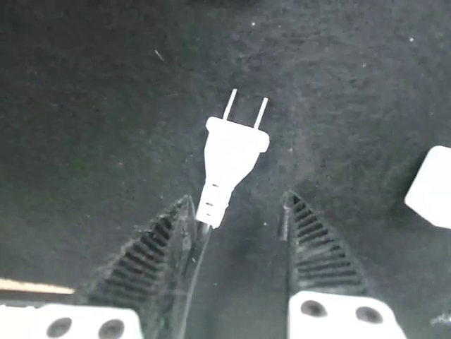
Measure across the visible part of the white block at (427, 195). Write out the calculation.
True size ≈ 2.9 cm
Endpoints: (427, 153), (427, 220)
Size in pixels = 220 - 153 = 67 px
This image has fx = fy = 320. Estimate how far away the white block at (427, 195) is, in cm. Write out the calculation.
Depth = focal length × true size / size in pixels = 320 × 2.9 / 67 = 13.9 cm
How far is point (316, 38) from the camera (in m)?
0.123
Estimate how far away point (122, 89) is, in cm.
12.7
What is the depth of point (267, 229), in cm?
15.3
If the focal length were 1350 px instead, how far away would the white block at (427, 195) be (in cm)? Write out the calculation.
Depth = focal length × true size / size in pixels = 1350 × 2.9 / 67 = 58.4 cm
